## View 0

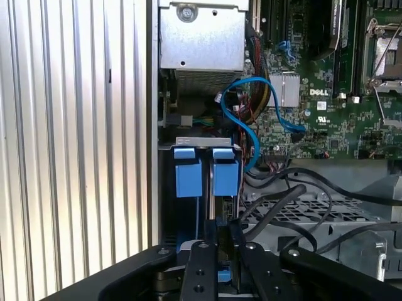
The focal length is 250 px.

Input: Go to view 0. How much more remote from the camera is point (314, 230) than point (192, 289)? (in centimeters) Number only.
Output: 19.6
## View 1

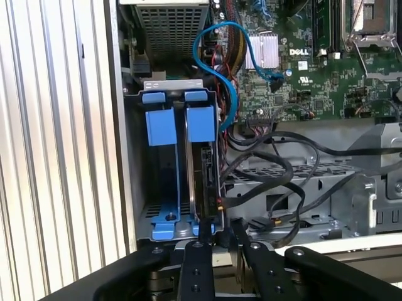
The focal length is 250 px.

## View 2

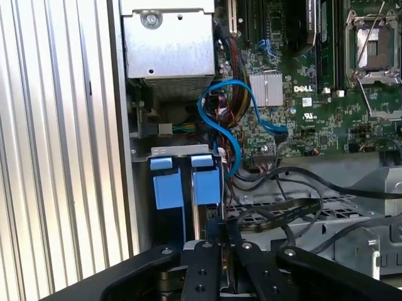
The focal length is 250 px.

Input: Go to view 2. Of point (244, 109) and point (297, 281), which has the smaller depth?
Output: point (297, 281)
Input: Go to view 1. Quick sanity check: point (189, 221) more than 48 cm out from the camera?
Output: No
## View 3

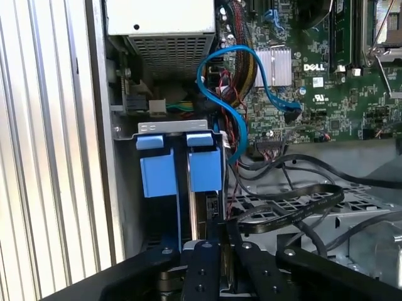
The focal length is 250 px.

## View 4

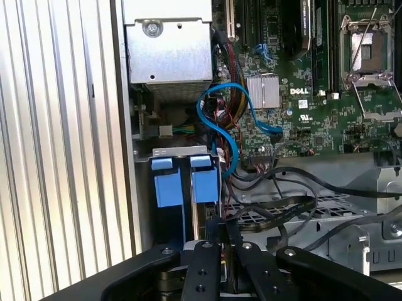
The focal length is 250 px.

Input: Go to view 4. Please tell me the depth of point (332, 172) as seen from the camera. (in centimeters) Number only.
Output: 37.4
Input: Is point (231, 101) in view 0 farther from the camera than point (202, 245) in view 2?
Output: Yes
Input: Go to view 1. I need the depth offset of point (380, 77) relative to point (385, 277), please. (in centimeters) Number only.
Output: 11.1
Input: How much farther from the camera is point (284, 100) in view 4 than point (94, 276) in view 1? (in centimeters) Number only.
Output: 25.9
